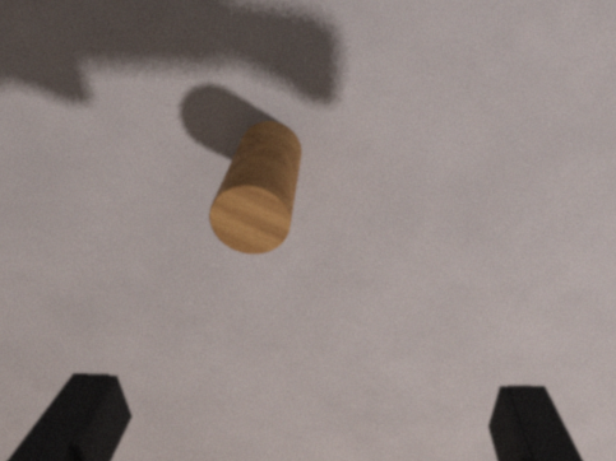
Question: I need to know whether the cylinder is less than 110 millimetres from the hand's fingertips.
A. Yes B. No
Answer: A

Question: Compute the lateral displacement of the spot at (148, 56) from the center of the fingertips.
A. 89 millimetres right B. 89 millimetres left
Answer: B

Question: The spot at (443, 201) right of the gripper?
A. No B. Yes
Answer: B

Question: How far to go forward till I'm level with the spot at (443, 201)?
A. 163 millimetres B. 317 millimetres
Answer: A

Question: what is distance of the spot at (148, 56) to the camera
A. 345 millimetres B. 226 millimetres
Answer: B

